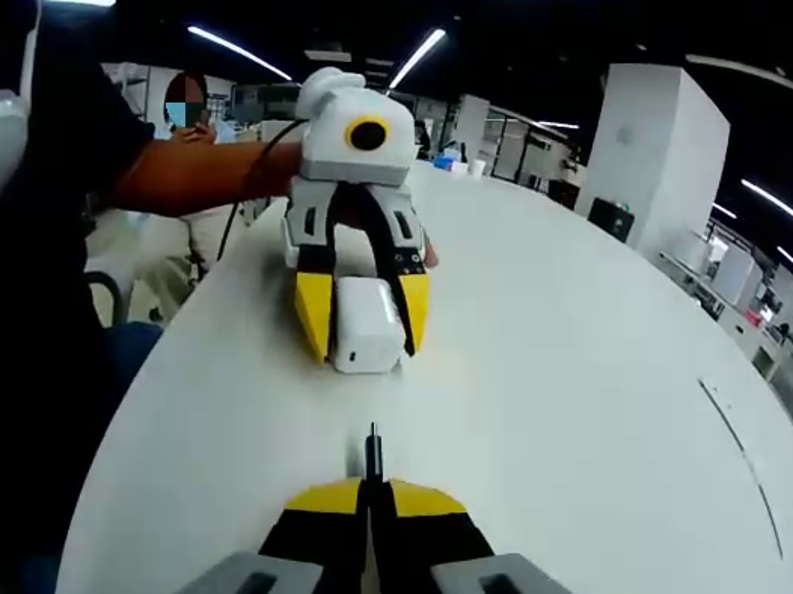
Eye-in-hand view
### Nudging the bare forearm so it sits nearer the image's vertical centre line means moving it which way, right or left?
right

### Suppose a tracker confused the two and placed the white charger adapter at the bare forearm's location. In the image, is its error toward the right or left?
left

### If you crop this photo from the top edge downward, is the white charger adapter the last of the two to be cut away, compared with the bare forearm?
yes

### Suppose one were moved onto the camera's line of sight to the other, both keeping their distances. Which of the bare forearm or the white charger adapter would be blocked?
the bare forearm

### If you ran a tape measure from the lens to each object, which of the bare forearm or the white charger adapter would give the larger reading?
the bare forearm

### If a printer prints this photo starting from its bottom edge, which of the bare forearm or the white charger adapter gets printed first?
the white charger adapter

